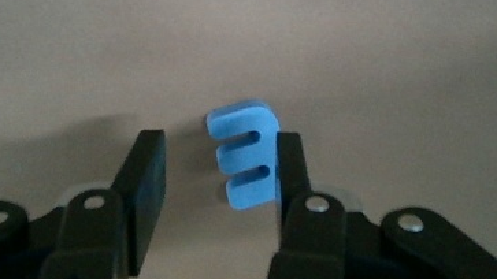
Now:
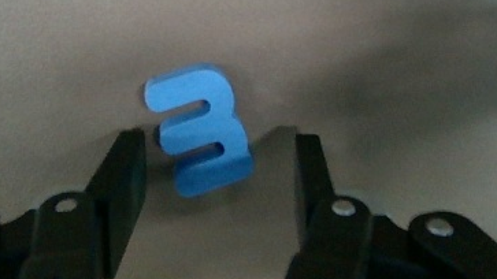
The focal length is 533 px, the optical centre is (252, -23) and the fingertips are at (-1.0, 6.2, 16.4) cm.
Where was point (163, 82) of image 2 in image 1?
[222, 116]
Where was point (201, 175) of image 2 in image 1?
[251, 192]
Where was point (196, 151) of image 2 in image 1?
[247, 172]
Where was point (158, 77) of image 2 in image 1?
[218, 111]
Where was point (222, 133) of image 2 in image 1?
[268, 158]
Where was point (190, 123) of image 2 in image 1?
[243, 150]
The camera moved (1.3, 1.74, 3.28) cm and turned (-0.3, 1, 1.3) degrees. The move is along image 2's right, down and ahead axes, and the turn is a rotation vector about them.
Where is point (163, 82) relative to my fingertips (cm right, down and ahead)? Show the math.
Match in image 1: (222, 116)
Lens distortion: small
Without the rotation = (222, 116) rotated by (0.3, -1, -1.3) degrees = (216, 114)
Disparity in x = 216 - 163 = 53 px
Pixels from centre = 216 - 252 = -36 px
Depth = (focal length * move right - pixels from centre * move ahead) / disparity = (533 * 1.3 - (-36) * 3.28) / 53 = (692.9 - (-118.08)) / 53 = 810.98 / 53 = 15.3 cm
Right of the camera = (x - centre x) * depth / focal length = (163 - 252) * 15.3 / 533 = -2.6 cm
Down from the camera = (y - centre y) * depth / focal length = (82 - (-23)) * 15.3 / 533 = 3.0 cm
Offset = (right, down, depth) - fingertips = (-2.6, 3.0, 15.3) - (-1.0, 6.2, 16.4) = (-1.6, -3.2, -1.1) cm
Is that point where the fingertips would close? no
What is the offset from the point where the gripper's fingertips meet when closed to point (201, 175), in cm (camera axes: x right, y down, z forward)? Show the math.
Match in image 1: (251, 192)
Lens distortion: small
Without the rotation = (251, 192) rotated by (0.3, -1, -1.3) degrees = (247, 189)
Disparity in x = 247 - 201 = 46 px
Pixels from centre = 247 - 252 = -5 px
Depth = (focal length * move right - pixels from centre * move ahead) / disparity = (533 * 1.3 - (-5) * 3.28) / 46 = (692.9 - (-16.4)) / 46 = 709.3 / 46 = 15.4 cm
Right of the camera = (x - centre x) * depth / focal length = (201 - 252) * 15.4 / 533 = -1.5 cm
Down from the camera = (y - centre y) * depth / focal length = (175 - (-23)) * 15.4 / 533 = 5.7 cm
Offset = (right, down, depth) - fingertips = (-1.5, 5.7, 15.4) - (-1.0, 6.2, 16.4) = (-0.5, -0.5, -1.0) cm
Is that point where the fingertips would close? yes
